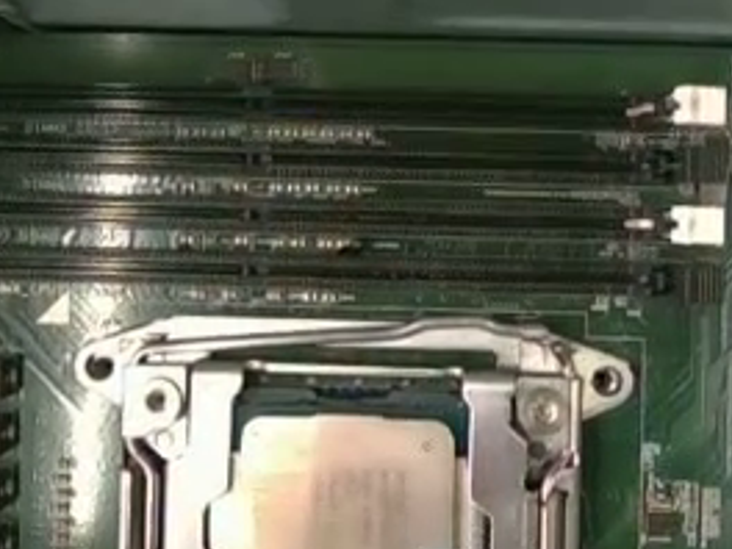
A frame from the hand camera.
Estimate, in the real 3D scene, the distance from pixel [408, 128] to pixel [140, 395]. 69 millimetres
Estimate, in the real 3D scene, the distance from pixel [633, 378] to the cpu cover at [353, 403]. 52 millimetres
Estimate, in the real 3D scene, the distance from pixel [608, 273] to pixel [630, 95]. 33 millimetres
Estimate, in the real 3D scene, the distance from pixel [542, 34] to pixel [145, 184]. 79 millimetres
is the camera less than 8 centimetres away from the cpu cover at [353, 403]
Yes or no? No
